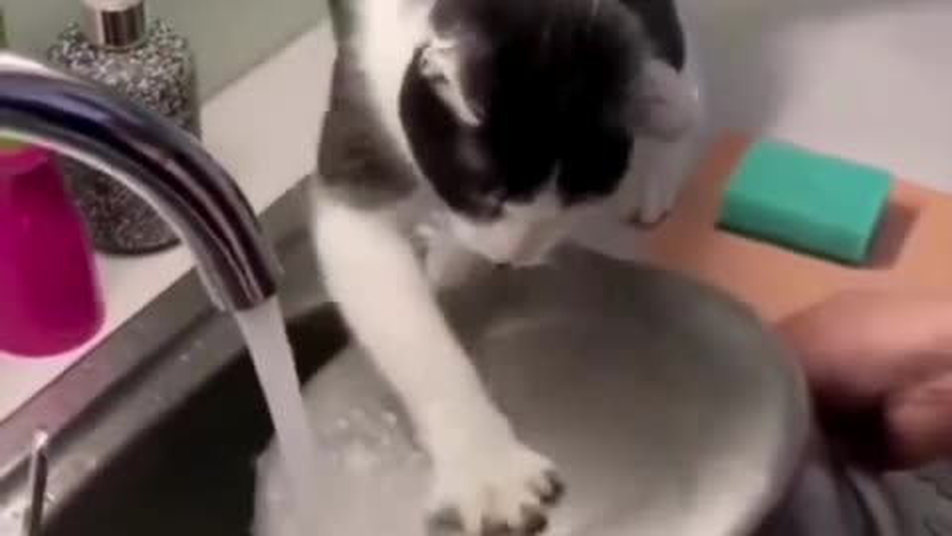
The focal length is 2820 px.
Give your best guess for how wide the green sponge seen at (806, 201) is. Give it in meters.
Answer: 0.06
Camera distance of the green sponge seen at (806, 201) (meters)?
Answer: 1.63
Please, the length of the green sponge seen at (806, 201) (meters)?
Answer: 0.09
